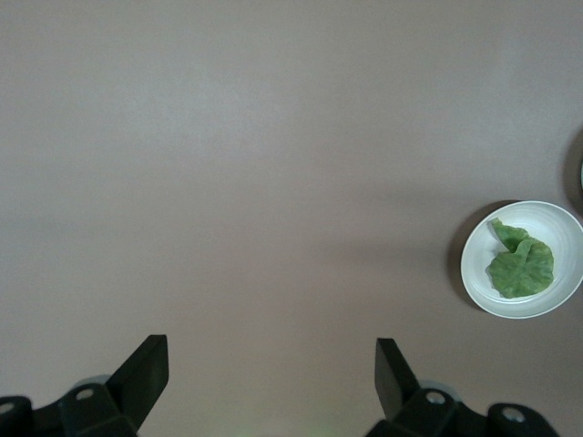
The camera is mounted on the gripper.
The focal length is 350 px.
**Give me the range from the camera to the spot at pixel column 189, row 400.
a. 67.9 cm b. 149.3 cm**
a

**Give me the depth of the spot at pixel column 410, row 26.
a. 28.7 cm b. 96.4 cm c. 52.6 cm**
c

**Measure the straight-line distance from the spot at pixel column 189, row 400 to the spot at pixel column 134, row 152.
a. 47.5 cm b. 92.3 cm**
a

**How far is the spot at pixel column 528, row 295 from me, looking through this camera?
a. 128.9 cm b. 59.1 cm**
b

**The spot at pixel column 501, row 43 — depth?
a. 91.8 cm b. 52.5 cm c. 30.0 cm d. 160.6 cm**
b

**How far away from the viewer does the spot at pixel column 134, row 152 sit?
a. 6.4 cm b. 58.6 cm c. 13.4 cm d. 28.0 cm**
b

